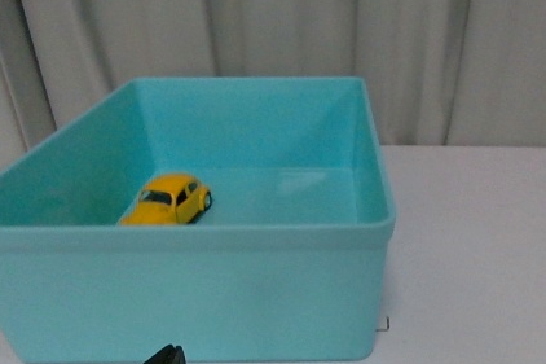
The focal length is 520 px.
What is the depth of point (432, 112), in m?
0.614
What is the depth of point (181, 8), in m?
0.533
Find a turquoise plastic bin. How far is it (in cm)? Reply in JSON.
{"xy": [272, 277], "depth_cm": 28.8}
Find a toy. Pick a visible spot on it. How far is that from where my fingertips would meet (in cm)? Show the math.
Where the fingertips would meet: pixel (385, 349), depth: about 10.2 cm
Toy: pixel (175, 197), depth: about 46.6 cm
Forward = object depth - fingertip depth = 46.6 - 10.2 = 36.4 cm
Right of the fingertips: about -15.7 cm
Down from the fingertips: about -6.0 cm
Distance = sqrt(forward^2 + right^2 + down^2) = sqrt(36.4^2 + (-15.7)^2 + (-6.0)^2) = 40.1 cm
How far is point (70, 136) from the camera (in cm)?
41.2
